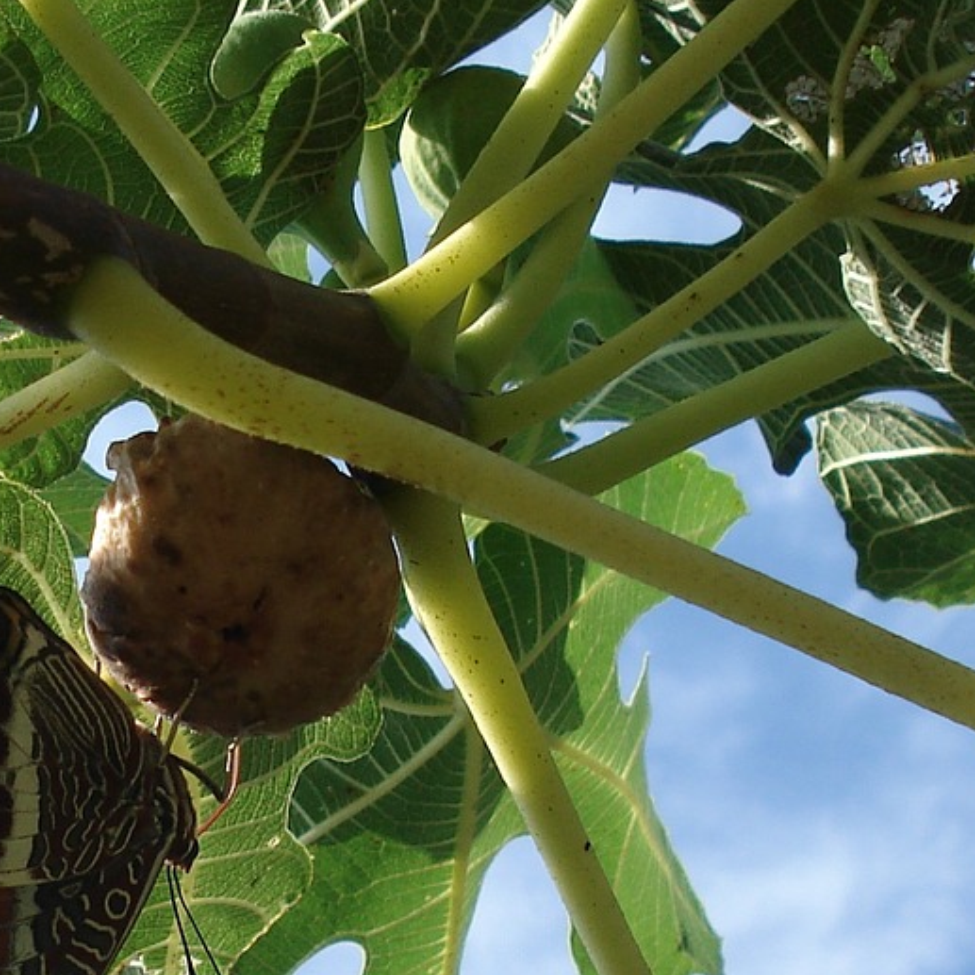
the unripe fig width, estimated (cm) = 3.4
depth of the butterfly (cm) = 30.4
